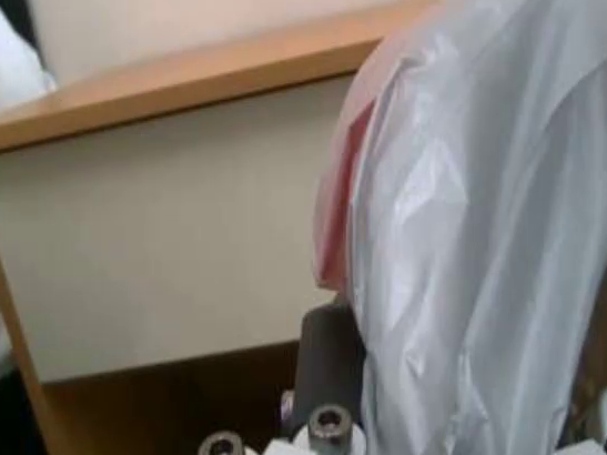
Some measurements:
How far is the point at (x=74, y=69) from me, looking through this camera? 0.73m
Distance between the point at (x=474, y=38) and the point at (x=317, y=11) please 0.59m
distance camera the point at (x=290, y=303) 0.42m
